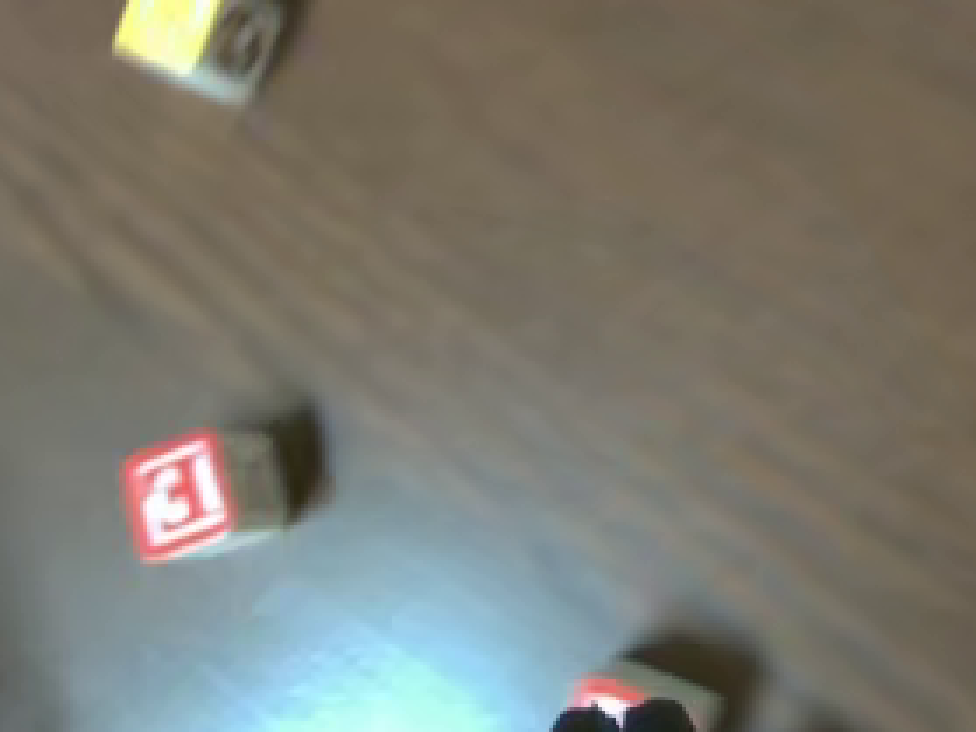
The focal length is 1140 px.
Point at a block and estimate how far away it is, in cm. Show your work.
Pixel: (208, 495)
Edge pixels: (127, 508), (281, 477)
Size in pixels = √((281 - 127)² + (508 - 477)²) = 157 px
Real size ≈ 4.2 cm
Distance = focal length · real size / size in pixels = 1140 · 4.2 / 157 = 30.5 cm
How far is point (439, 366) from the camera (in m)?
0.328
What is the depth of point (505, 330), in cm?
32.4
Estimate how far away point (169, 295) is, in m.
0.354
